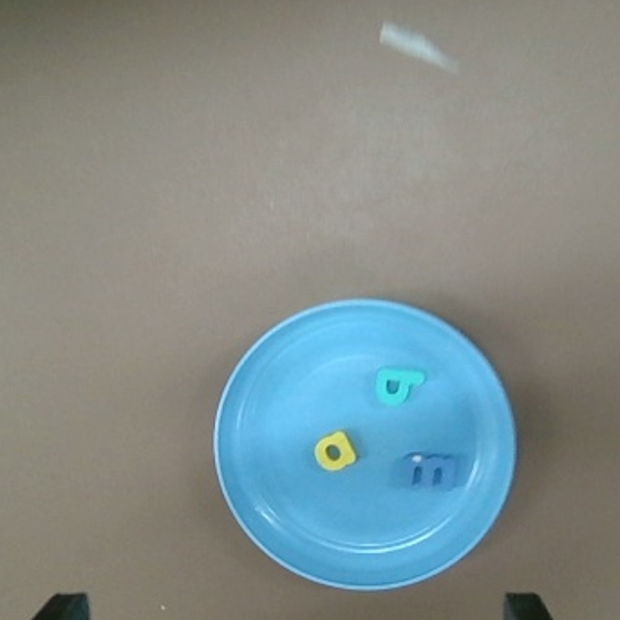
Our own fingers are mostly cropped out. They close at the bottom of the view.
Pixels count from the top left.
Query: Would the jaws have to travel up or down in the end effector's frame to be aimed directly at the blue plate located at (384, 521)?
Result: Down
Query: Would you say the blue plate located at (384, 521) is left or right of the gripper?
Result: Right
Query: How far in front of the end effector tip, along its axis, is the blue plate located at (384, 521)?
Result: 31.1 centimetres
